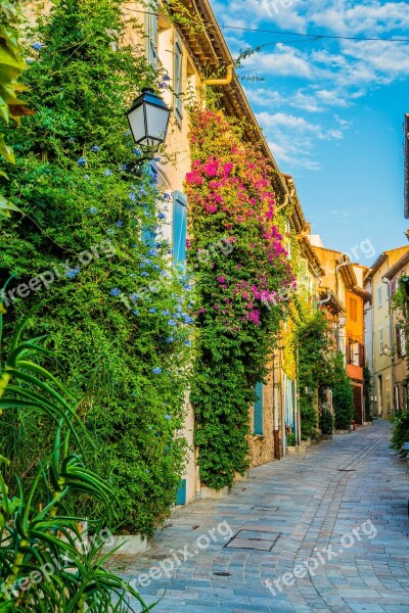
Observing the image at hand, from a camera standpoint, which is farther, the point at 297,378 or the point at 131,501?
the point at 297,378

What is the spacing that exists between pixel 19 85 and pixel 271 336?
10.5 meters

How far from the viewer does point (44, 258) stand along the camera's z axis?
20.3ft

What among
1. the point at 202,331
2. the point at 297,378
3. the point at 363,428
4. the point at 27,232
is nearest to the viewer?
the point at 27,232

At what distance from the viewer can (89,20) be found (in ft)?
21.0

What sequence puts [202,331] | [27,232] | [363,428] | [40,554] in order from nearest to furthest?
[40,554], [27,232], [202,331], [363,428]

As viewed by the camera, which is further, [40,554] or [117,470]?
[117,470]

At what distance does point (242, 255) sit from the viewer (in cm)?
1111

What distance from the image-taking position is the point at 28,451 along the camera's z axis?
3854 mm

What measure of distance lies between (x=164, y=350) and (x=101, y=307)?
1020mm

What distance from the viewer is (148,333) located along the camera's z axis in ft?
22.0

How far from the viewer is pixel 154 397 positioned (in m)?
6.56

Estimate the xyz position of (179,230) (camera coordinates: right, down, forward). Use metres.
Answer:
(-0.36, -1.11, 10.01)

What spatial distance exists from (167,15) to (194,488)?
270 inches

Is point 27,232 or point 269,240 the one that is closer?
point 27,232

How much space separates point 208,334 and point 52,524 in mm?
8718

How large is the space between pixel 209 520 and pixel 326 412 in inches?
750

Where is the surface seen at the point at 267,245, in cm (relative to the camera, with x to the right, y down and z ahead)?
(107, -103, 1166)

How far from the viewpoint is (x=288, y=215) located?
1827cm

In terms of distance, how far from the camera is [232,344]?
35.4 feet

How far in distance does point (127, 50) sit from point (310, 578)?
538cm

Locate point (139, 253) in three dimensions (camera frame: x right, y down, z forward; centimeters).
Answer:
(-63, -51, 671)

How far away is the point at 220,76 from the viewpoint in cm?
1220
